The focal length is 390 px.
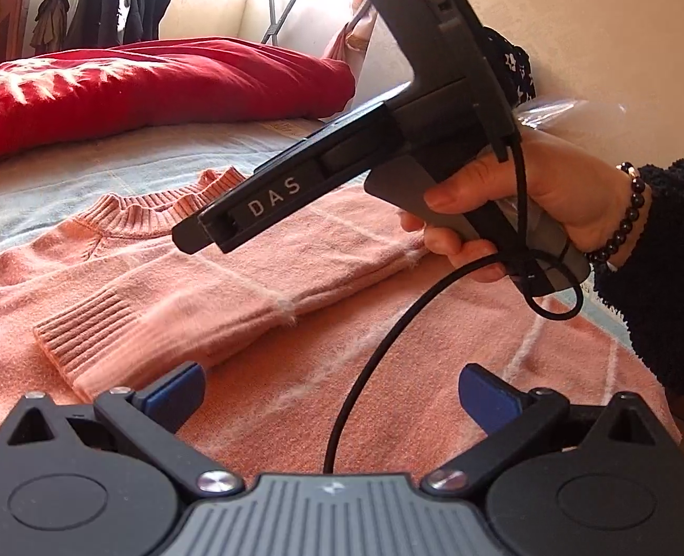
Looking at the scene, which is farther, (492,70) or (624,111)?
(624,111)

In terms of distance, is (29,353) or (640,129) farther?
(640,129)

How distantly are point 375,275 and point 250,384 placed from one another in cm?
14.2

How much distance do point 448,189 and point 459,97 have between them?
0.05 metres

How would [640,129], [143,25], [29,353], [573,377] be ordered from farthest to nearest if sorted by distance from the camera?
[143,25], [640,129], [573,377], [29,353]

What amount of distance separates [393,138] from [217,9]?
8.847 feet

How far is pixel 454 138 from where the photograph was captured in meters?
0.16

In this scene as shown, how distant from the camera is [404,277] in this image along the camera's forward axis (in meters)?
0.32

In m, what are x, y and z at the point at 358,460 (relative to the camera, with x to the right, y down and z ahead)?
(0.008, 0.089, 0.176)

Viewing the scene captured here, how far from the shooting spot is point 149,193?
0.37 metres

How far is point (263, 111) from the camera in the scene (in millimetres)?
707

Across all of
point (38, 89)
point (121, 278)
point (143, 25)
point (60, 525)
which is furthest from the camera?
point (143, 25)

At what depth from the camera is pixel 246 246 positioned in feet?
0.94

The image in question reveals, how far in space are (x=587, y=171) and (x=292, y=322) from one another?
0.18 metres

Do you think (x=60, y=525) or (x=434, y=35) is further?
(x=434, y=35)

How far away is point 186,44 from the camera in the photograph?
69.9 centimetres

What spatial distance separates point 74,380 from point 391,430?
0.16 m

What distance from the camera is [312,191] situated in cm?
14.3

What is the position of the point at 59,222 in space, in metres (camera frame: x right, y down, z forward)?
(-0.257, -0.050, 0.287)

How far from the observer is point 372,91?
5.794 feet

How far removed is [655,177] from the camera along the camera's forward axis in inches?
6.00

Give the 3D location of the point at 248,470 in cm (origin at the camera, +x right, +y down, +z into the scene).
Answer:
(-4.1, 8.6, 15.6)

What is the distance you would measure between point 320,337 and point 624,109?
5.114 ft
